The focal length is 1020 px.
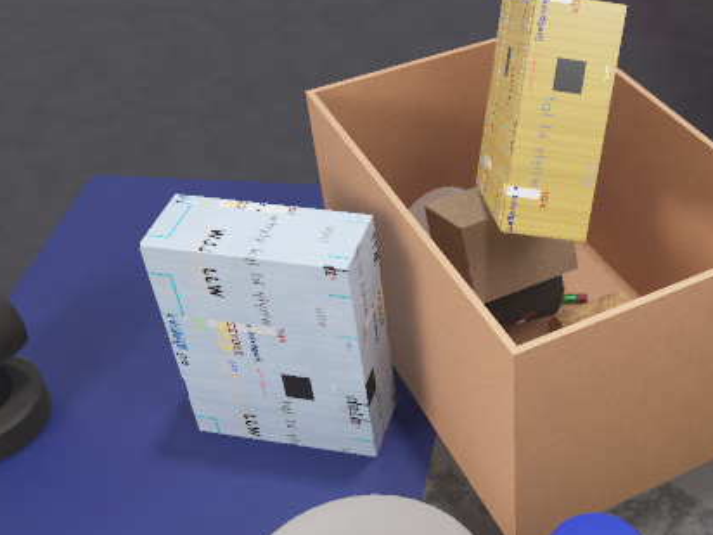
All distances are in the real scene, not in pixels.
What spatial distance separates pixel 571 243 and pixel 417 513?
0.254 m

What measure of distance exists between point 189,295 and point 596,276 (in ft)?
1.401

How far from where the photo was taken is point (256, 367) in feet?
2.774

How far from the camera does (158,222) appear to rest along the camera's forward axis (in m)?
0.809

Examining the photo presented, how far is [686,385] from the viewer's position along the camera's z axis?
2.454 feet

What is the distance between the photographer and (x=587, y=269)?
3.381ft

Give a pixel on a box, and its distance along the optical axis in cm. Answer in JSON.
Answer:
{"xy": [547, 111], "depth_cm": 67.7}

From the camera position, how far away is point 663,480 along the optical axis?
32.15 inches

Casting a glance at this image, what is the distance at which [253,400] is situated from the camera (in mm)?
875

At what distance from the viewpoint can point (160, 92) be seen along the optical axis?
2758mm

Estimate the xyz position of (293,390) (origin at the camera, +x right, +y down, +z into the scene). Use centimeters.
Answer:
(-5.2, 10.2, 85.1)

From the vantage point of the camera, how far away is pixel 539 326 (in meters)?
0.974

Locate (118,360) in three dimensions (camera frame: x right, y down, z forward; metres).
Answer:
(-0.226, 0.090, 1.009)
